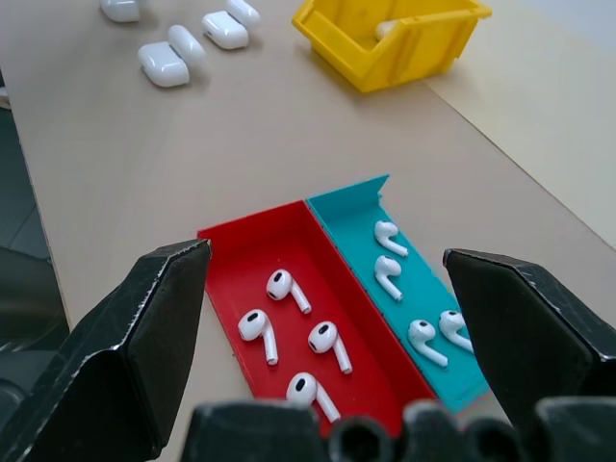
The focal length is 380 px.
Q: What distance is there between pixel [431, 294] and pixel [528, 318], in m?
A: 0.20
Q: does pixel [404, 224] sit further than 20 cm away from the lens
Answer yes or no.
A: yes
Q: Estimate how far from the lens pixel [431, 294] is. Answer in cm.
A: 26
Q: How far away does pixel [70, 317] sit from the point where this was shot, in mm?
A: 205
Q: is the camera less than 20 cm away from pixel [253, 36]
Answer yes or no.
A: no
